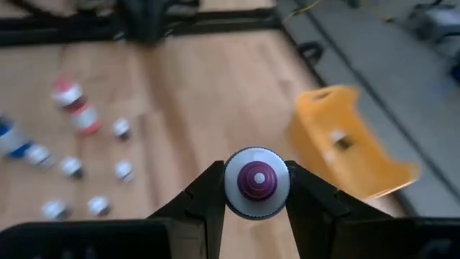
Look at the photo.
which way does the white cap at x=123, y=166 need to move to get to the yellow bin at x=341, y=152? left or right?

Right

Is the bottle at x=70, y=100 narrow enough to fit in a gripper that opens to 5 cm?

Yes

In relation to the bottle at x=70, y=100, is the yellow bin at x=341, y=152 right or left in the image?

Right

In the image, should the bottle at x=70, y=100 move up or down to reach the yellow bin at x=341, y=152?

Down

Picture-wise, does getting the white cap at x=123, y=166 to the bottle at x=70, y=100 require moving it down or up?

Up

